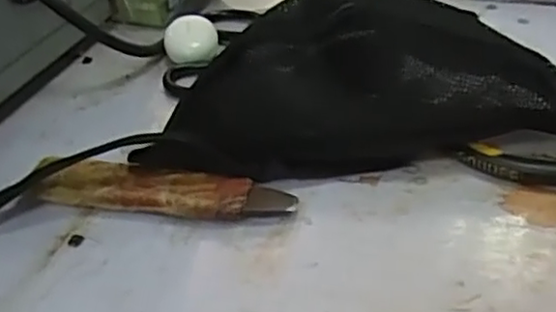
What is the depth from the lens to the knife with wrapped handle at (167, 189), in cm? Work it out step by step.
Opposite edges: (41, 181), (297, 208)
Actual span across the view ~ 16.9 cm
Span in the image = sqrt((297 - 41)**2 + (208 - 181)**2) = 257 px
Focal length ~ 670 px
Distance from the camera = focal length * actual span / span in the image = 670 * 16.9 / 257 = 44.1 cm
